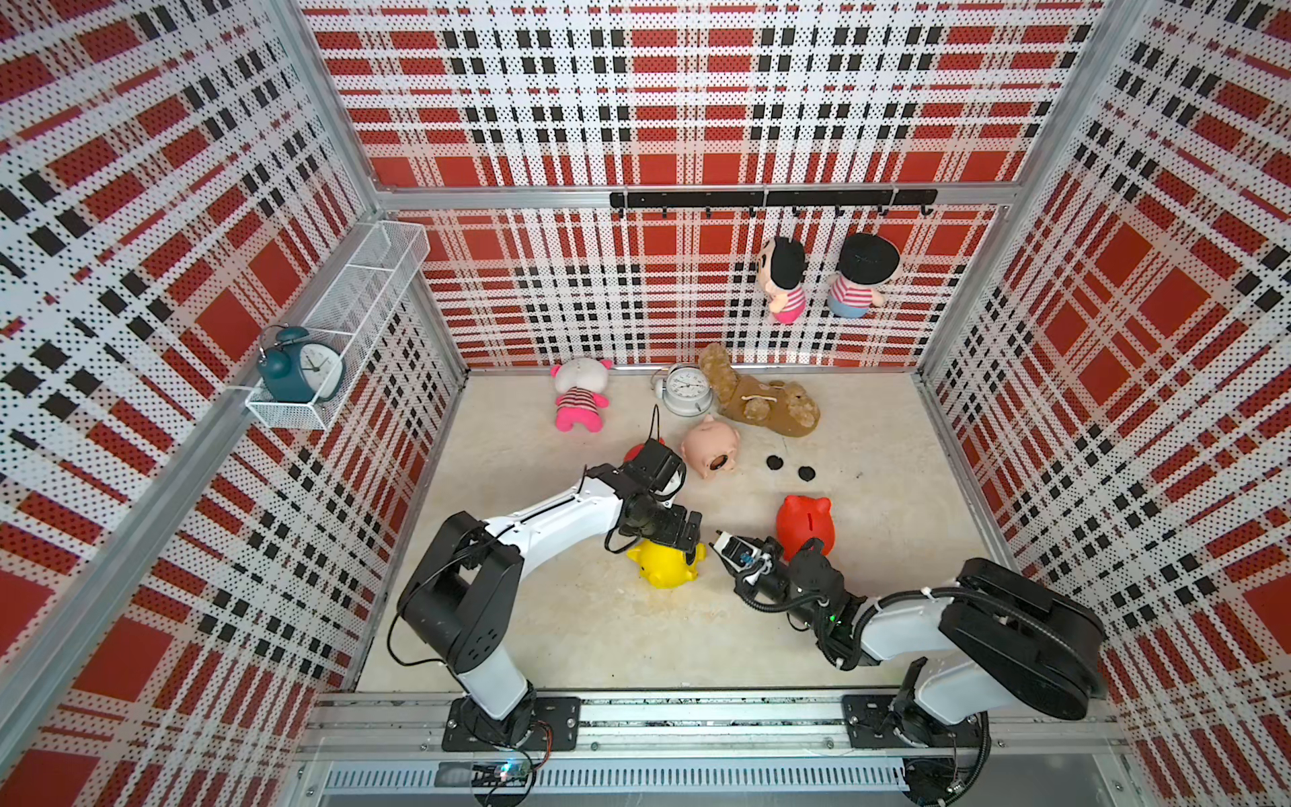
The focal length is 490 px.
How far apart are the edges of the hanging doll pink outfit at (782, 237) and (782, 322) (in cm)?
16.6
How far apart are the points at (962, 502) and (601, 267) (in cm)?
90.0
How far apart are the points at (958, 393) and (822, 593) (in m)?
0.756
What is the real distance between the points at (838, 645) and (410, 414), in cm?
94.3
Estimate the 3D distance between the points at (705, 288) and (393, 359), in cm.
67.4
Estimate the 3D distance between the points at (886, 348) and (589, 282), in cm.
74.5
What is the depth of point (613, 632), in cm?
84.2
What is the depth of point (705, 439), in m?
1.003
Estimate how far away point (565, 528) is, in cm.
54.6
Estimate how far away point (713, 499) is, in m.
1.000
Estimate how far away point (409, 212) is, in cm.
94.9
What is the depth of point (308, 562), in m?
0.761
